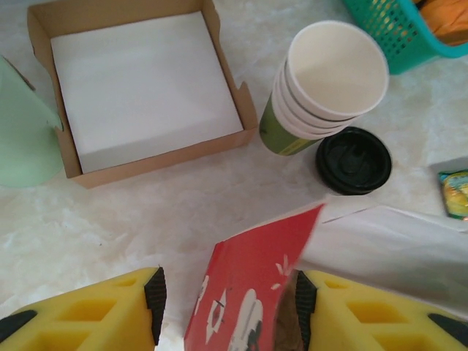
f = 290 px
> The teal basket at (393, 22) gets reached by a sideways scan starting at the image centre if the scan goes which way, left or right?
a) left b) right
b
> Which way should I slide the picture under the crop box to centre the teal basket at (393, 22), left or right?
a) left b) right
a
